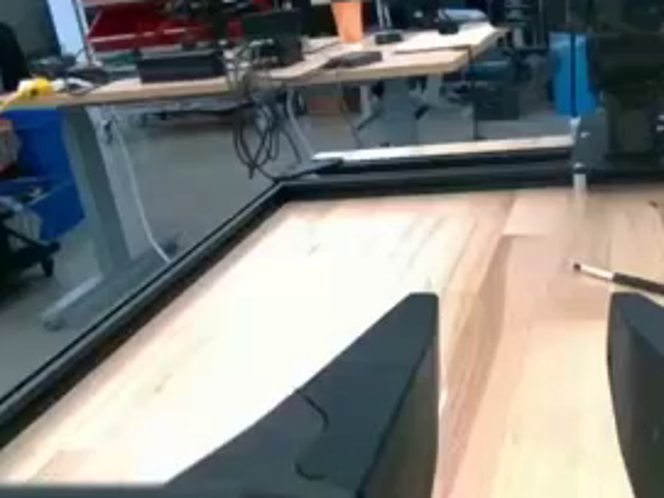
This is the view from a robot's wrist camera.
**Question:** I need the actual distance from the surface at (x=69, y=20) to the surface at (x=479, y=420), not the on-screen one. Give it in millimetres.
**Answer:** Around 5254 mm.

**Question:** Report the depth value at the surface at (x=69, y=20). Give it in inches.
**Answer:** Around 203.2 in.

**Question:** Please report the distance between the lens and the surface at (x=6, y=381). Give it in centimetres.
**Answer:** Around 257.9 cm.

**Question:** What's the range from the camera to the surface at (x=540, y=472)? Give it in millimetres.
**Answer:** Around 375 mm.

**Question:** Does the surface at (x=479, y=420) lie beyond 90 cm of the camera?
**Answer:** No.

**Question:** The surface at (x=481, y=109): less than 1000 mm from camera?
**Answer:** No.

